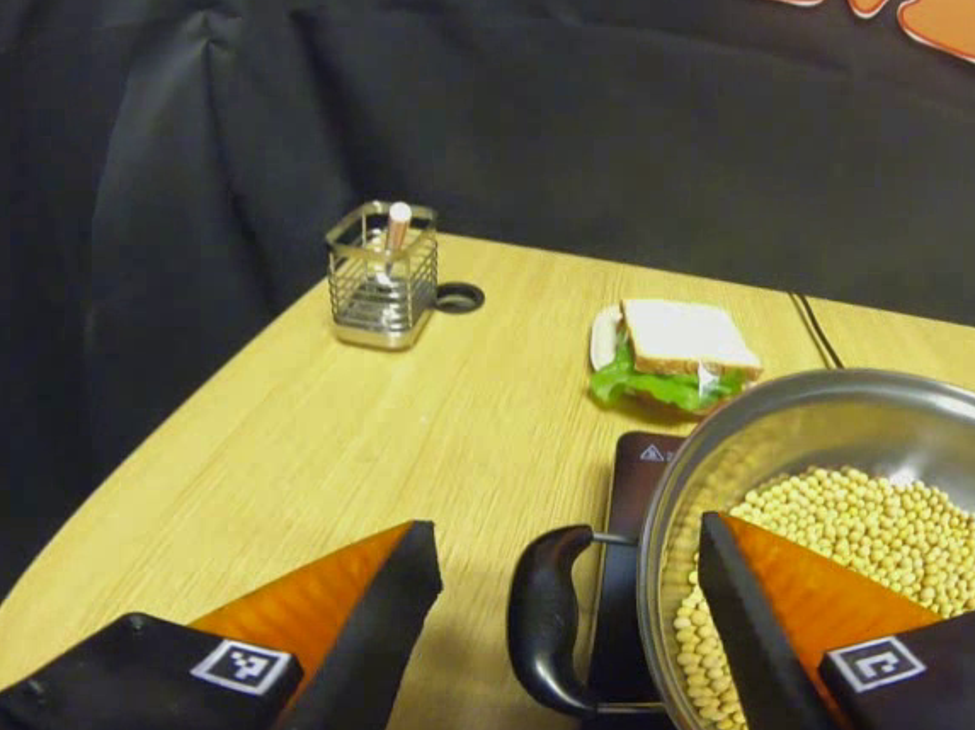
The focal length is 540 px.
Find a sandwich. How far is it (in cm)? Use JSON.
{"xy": [671, 356], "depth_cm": 38.7}
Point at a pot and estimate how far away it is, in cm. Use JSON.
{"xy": [890, 424], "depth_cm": 24.2}
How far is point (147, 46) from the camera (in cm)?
47.1
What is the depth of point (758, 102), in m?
0.55
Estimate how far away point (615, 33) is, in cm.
54.8
